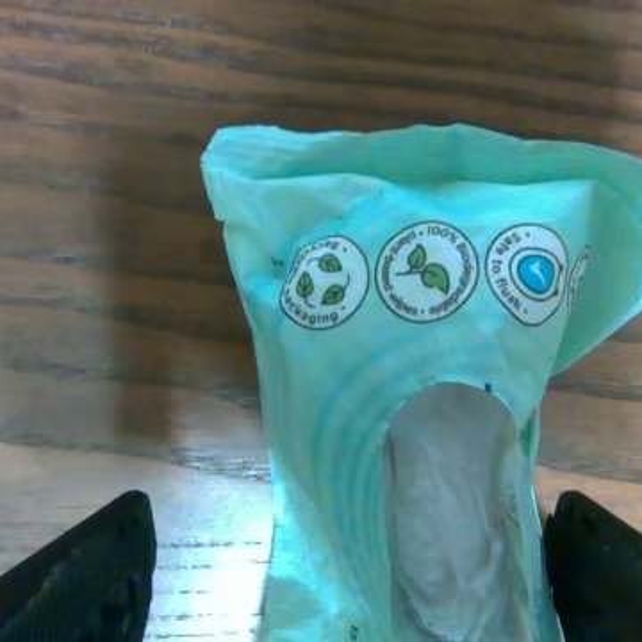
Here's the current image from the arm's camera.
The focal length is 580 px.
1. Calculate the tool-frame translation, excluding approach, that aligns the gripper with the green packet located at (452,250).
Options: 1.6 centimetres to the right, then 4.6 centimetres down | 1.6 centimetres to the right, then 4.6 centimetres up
1.6 centimetres to the right, then 4.6 centimetres up
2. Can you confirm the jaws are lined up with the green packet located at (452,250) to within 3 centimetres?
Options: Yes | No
No
